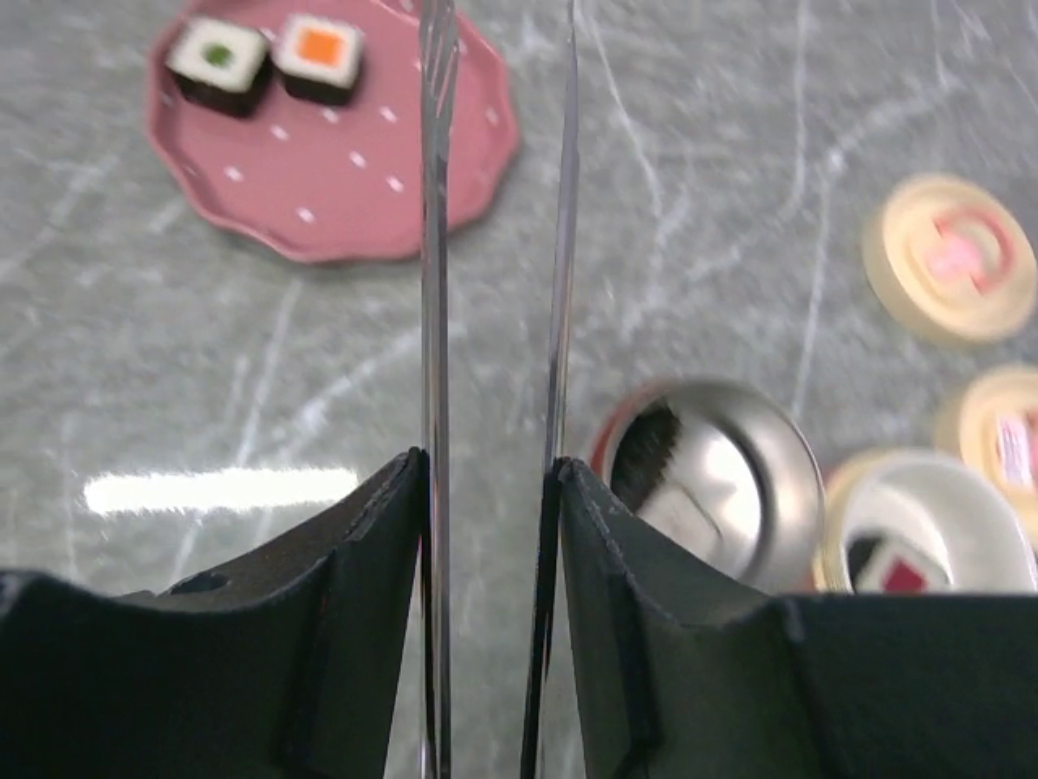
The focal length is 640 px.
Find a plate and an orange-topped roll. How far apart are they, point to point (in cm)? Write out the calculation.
Plate: pixel (359, 180), depth ~ 34.9 cm
Orange-topped roll: pixel (320, 49), depth ~ 34.0 cm
Gap across the image ~ 7.2 cm
Depth gap = 34.9 - 34.0 = 0.9 cm
Straight-line distance = sqrt(gap across the image**2 + depth gap**2) = sqrt(7.2**2 + 0.9**2) = 7.3 cm
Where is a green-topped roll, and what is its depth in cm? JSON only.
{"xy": [221, 62], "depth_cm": 32.7}
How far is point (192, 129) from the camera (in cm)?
33.7
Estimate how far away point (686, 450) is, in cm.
34.0
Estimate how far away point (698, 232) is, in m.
0.39
